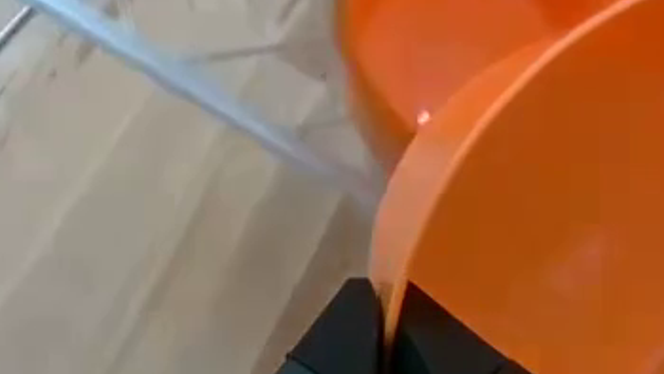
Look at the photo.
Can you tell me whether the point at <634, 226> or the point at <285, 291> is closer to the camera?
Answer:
The point at <634, 226> is the nearer one.
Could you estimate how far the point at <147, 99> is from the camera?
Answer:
Maybe 381 mm.
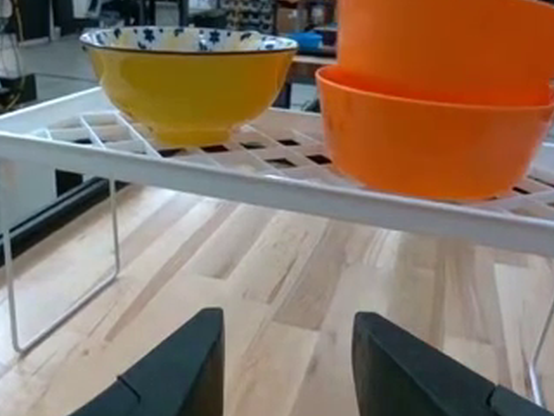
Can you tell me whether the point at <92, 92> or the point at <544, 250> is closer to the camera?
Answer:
The point at <544, 250> is the nearer one.
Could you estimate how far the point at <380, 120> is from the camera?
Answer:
Maybe 249 mm.
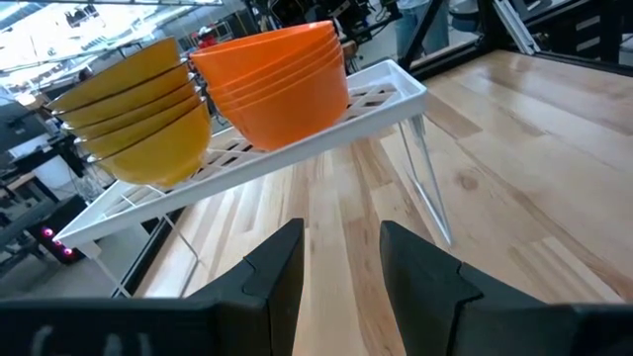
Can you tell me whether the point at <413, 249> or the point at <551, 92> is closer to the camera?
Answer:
The point at <413, 249> is the nearer one.
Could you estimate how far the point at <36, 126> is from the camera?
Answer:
Maybe 3781 mm.
